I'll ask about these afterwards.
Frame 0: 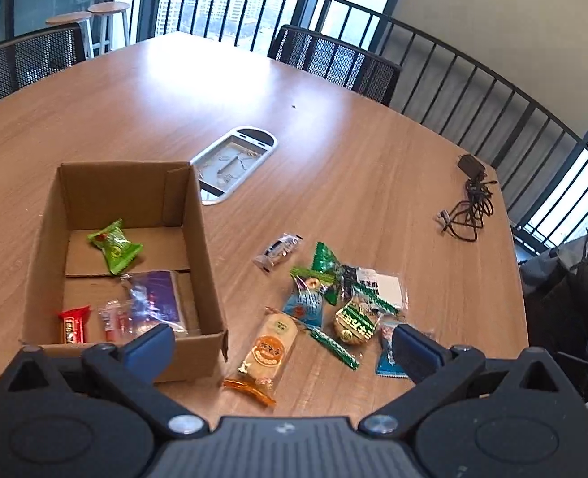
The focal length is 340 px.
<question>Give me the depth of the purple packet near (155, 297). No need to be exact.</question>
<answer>26cm</answer>
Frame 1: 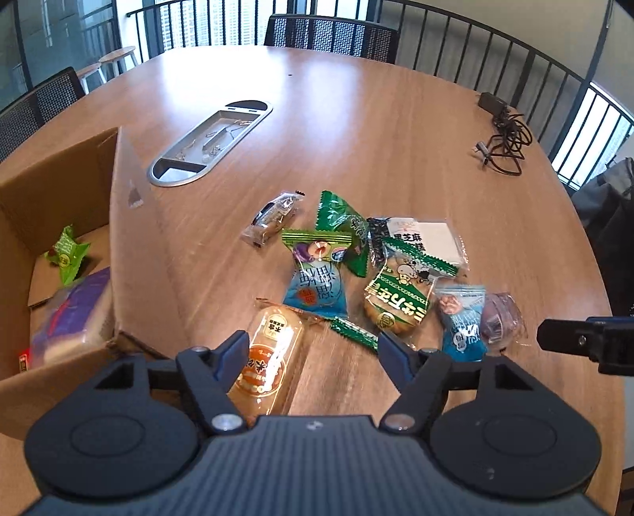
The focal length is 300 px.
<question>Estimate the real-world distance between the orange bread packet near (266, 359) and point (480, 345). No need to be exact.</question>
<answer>15cm</answer>
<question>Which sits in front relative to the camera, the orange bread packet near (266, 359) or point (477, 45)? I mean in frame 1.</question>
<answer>the orange bread packet near (266, 359)</answer>
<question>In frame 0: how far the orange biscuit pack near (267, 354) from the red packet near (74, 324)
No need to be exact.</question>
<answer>19cm</answer>
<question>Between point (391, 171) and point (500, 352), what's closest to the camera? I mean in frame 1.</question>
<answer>point (500, 352)</answer>
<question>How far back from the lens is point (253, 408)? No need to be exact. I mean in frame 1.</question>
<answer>15cm</answer>
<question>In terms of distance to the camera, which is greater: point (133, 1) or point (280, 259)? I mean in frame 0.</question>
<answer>point (133, 1)</answer>
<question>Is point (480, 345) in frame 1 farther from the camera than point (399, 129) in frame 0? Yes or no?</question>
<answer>no</answer>
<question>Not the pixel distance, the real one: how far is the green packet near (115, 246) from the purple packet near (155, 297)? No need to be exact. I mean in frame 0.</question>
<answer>10cm</answer>
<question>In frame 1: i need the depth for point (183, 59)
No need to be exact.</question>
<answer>65cm</answer>
